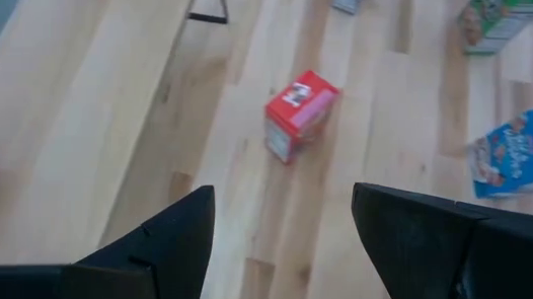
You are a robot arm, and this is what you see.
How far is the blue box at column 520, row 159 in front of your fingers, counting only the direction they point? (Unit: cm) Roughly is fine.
That'd be 23 centimeters.
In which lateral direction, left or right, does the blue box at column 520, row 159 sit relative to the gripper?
Looks like right.
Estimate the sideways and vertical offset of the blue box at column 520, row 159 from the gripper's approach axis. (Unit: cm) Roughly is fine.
Move the gripper 28 centimeters to the right and 8 centimeters down.
